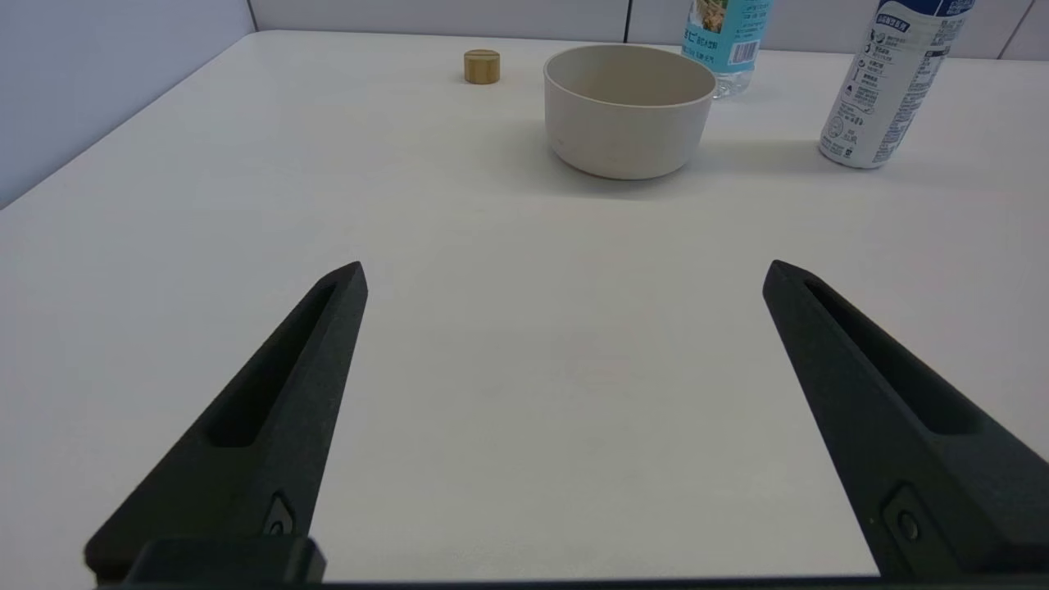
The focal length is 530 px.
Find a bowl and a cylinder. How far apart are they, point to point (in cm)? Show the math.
Bowl: at (623, 140), depth ≈ 32.3 cm
Cylinder: at (482, 67), depth ≈ 46.3 cm
Difference across the image ≈ 14.2 cm
Depth difference = 46.3 - 32.3 = 14.0 cm
Straight-line distance = √(difference across the image² + depth difference²) = √(14.2² + 14.0²) = 19.9 cm
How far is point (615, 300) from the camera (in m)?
0.274
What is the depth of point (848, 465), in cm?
8.9
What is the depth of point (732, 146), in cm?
38.7
